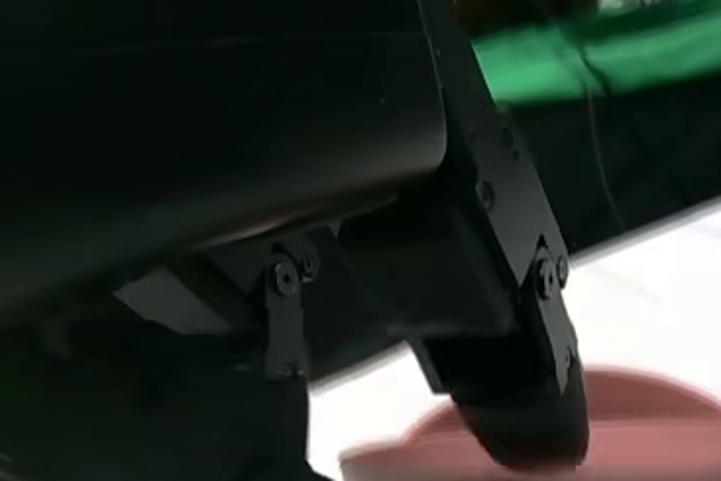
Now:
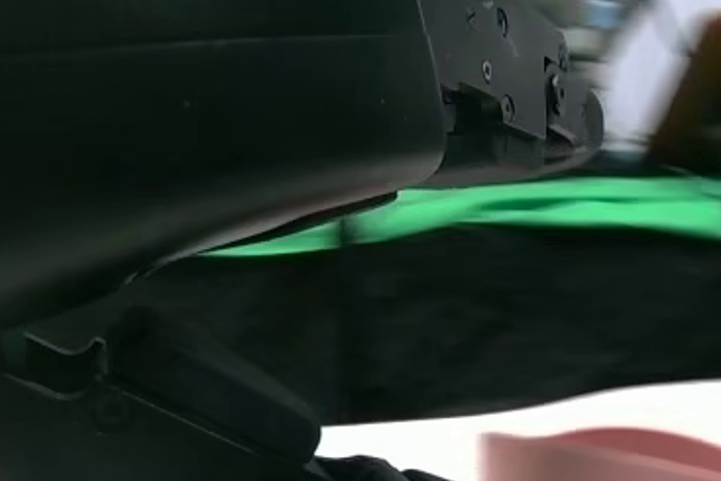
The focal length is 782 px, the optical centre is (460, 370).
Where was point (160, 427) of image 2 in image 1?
on the gripper
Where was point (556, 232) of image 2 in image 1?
hidden
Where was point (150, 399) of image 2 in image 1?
on the gripper
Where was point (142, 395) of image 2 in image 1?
on the gripper
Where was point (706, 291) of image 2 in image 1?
[560, 157]
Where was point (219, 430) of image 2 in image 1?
on the gripper
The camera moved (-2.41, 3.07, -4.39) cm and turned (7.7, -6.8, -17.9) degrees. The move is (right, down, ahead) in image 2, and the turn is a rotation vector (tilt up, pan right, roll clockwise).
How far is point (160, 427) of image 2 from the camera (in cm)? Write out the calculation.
In image 1: it moves with the camera, so can't triangulate
Estimated depth: about 9.3 cm
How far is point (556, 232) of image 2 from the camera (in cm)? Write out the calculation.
In image 1: hidden, so can't triangulate
Estimated depth: about 88.0 cm
